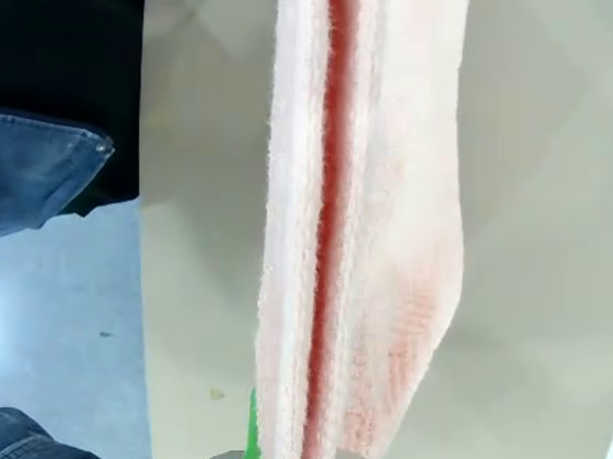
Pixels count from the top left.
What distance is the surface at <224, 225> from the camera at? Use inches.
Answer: roughly 23.2 inches
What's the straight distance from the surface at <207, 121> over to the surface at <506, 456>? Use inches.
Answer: roughly 20.7 inches
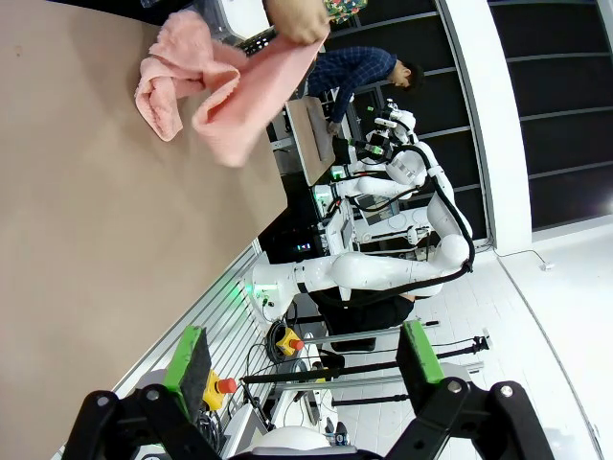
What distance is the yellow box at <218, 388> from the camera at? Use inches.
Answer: roughly 29.6 inches
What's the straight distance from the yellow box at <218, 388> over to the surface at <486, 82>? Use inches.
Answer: roughly 181.7 inches
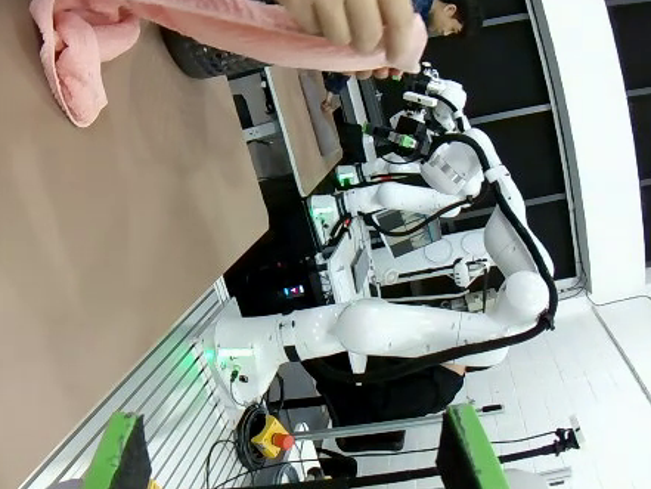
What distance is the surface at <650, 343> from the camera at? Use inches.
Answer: roughly 130.2 inches
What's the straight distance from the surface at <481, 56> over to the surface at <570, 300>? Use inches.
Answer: roughly 91.3 inches
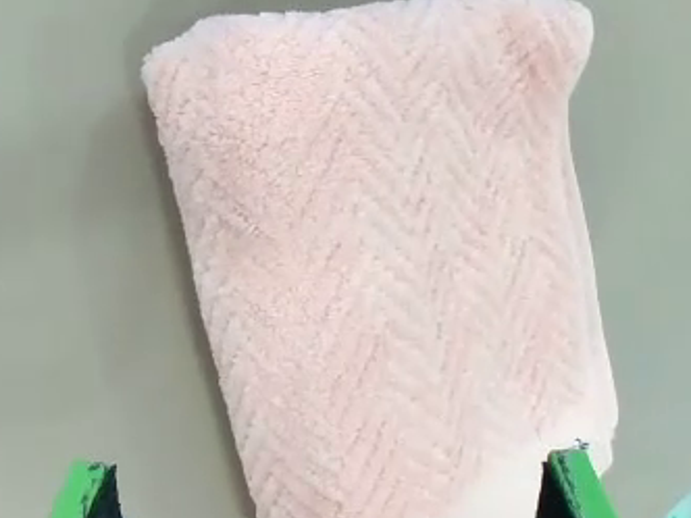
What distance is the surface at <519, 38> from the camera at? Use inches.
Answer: roughly 11.4 inches
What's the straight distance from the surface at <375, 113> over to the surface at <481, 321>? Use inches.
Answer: roughly 3.8 inches
